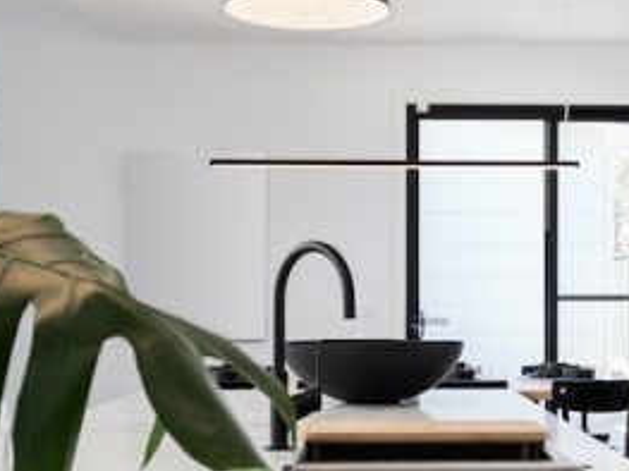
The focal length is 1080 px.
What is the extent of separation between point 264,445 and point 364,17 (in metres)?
0.94

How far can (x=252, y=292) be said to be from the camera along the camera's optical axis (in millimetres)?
6537

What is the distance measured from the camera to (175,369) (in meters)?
0.43

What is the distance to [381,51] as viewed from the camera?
6.56 metres

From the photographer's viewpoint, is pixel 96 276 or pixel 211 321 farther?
pixel 211 321

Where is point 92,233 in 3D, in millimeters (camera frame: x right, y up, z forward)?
(-1319, 6, 6657)

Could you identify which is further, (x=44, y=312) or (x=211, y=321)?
(x=211, y=321)

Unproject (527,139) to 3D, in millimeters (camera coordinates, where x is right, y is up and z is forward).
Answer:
(1303, 583, 6533)

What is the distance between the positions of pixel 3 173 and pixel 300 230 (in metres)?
1.78

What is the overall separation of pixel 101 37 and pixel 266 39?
980mm

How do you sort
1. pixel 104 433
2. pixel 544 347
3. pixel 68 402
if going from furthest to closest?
pixel 544 347 → pixel 104 433 → pixel 68 402

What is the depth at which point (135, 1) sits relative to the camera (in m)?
5.82

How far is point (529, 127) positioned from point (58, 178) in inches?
112

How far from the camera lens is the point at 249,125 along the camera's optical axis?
663cm

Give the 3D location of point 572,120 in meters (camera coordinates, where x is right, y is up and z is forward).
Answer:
(1.58, 0.70, 6.50)

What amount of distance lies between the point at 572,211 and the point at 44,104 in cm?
325

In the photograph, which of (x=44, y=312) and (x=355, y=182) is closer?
(x=44, y=312)

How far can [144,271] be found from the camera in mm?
6665

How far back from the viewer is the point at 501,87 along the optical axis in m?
6.47

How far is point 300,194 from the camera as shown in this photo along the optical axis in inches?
258

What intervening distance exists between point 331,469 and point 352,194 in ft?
16.4

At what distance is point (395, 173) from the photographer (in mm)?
6422

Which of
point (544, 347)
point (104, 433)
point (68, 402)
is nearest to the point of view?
point (68, 402)
